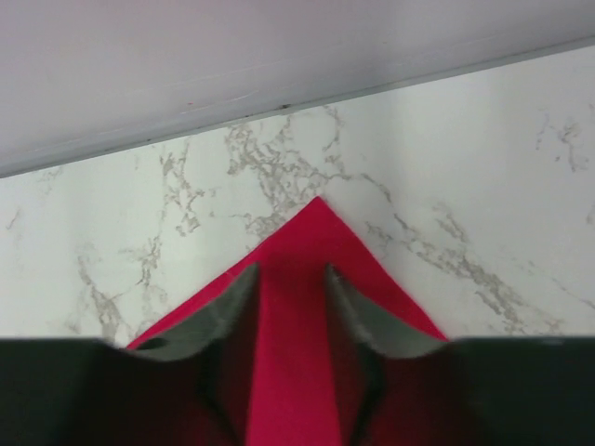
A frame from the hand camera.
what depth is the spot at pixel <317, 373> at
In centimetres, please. 14.9 centimetres
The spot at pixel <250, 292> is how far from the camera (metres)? 0.121 metres
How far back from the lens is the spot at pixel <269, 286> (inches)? 6.2 inches
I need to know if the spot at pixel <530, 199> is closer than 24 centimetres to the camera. yes
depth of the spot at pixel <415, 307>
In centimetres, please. 14.4 centimetres
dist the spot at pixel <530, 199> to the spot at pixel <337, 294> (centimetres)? 8.9 centimetres
